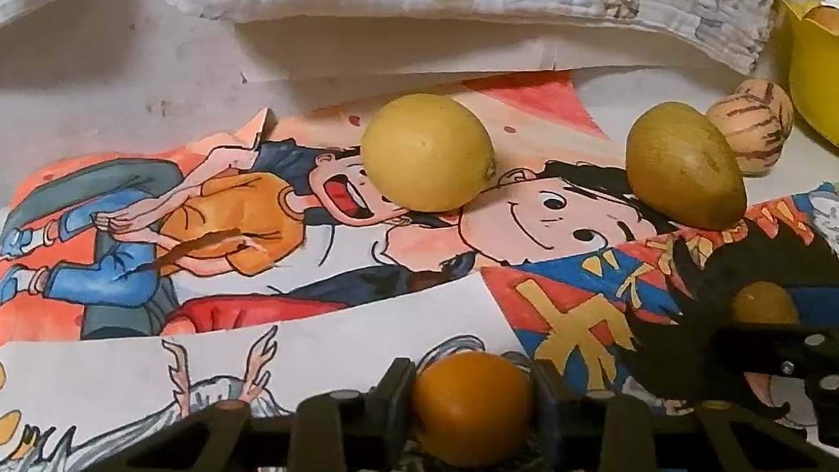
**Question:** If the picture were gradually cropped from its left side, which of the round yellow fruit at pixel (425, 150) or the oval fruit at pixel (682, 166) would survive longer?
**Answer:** The oval fruit.

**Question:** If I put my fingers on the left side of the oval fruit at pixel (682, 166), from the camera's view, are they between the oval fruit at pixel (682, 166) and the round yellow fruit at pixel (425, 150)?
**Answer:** Yes.

